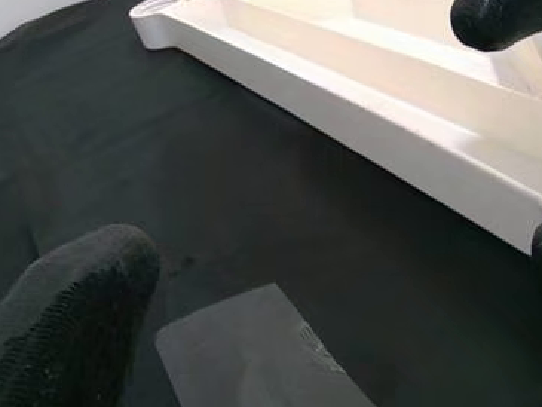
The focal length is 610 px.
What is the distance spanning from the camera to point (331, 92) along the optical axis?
311mm

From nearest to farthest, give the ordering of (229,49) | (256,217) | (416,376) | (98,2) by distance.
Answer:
(416,376), (256,217), (229,49), (98,2)

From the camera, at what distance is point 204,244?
293 mm

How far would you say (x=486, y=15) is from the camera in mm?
122

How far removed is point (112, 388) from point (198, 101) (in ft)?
1.187

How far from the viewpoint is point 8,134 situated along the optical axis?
1.563 ft

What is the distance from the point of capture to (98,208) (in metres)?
0.348

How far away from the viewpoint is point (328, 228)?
275mm

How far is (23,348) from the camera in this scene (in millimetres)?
69

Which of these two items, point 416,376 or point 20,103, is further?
point 20,103

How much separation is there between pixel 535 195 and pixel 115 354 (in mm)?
165

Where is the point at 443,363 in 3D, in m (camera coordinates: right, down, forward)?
(0.058, 0.054, 0.204)

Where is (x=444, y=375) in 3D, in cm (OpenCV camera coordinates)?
(5.8, 5.7, 20.0)

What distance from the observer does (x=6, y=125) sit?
0.492 m

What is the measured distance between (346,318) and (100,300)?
0.160 metres

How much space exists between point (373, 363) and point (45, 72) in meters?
0.494

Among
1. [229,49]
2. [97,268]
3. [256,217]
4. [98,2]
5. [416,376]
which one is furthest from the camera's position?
[98,2]

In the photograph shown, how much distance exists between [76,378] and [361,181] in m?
0.233

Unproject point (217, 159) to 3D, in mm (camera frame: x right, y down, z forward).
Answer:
(-31, -26, 355)

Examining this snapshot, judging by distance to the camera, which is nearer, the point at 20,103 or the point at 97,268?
the point at 97,268

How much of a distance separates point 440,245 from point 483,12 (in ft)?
0.443

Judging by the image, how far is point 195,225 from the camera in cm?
30.9
